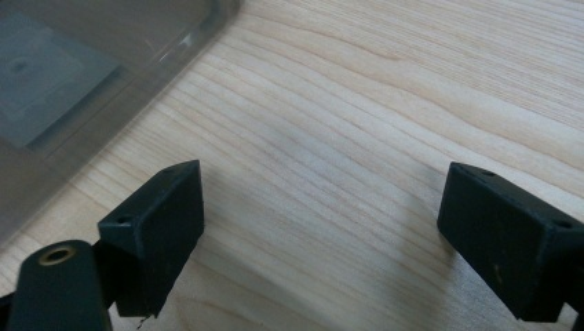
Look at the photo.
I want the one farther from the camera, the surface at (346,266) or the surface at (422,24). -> the surface at (422,24)
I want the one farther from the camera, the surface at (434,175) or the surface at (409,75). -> the surface at (409,75)
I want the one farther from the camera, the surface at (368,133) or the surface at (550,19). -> the surface at (550,19)
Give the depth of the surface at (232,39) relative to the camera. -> 0.143 m
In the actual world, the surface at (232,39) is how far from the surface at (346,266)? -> 0.114 m
